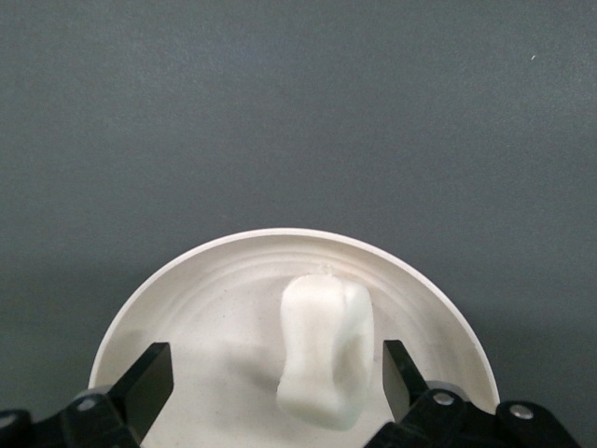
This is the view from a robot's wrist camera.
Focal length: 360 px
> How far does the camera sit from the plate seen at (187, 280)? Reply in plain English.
Somewhere near 7.1 in.
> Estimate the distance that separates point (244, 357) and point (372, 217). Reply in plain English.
Around 4.0 in.
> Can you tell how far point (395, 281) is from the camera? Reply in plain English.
Its depth is about 6.8 in.
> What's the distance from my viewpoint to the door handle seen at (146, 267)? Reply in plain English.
I'd need a view that shows the door handle, and this one doesn't.
